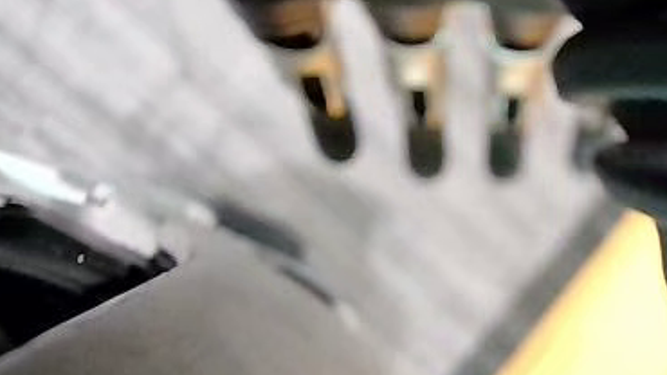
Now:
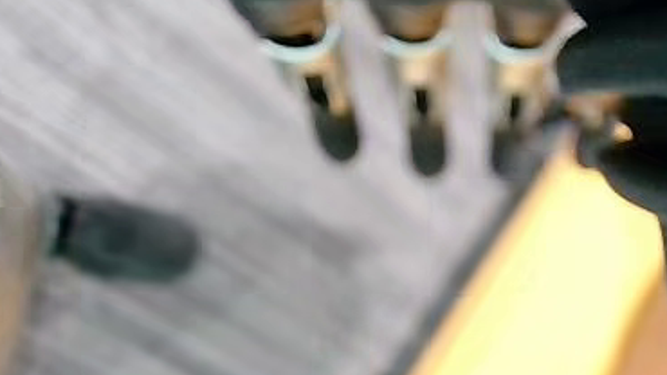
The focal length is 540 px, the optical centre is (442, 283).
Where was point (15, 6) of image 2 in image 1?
[160, 31]
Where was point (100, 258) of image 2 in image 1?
hidden
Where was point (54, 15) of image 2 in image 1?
[193, 41]
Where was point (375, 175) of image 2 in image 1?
[454, 201]
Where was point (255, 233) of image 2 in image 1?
[342, 247]
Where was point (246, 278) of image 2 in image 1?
[329, 287]
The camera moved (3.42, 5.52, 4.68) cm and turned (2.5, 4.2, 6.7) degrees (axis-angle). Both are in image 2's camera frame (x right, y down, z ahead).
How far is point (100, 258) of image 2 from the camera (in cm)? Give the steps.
Match in image 1: hidden, so can't triangulate
Depth ≈ 51.0 cm
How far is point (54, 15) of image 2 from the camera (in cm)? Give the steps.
Match in image 1: (193, 41)
Lens distortion: small
Without the rotation = (193, 41) rotated by (-2.5, -4.2, -6.7) degrees = (122, 93)
Parallax in y = 93 - 15 = 78 px
Pixels from centre = 93 - 283 = -190 px
Depth = (focal length · move down - pixels from centre · move ahead) / parallax = (540 · 5.52 - (-190) · 4.68) / 78 = (2980.8 - (-889.2)) / 78 = 3870 / 78 = 49.6 cm
